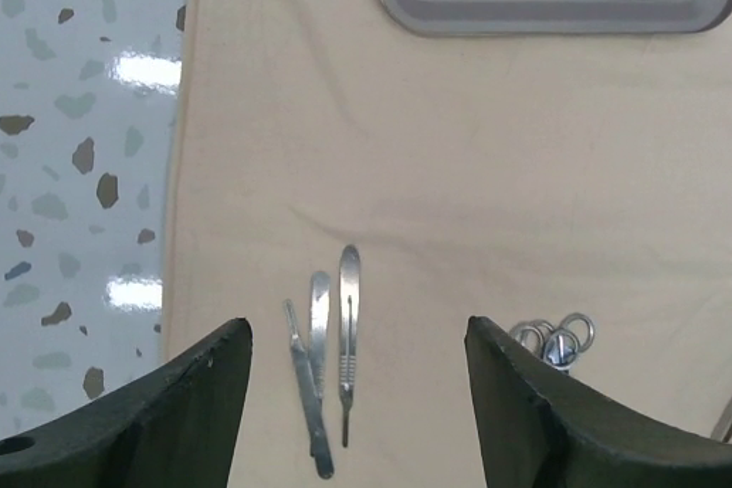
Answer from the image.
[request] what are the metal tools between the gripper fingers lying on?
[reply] a beige cloth
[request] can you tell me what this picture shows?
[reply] a view from above past two dark gripper fingers, with metal scalpel handles, some shiny looped metal tools and part of a grey tray on a beige cloth, next to a speckled floor.
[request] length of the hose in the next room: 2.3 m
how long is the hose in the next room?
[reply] the hose in the next room is 2.3 m long.
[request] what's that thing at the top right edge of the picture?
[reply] it's a grey tray, only partly in view.
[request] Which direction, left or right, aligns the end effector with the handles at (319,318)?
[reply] Left
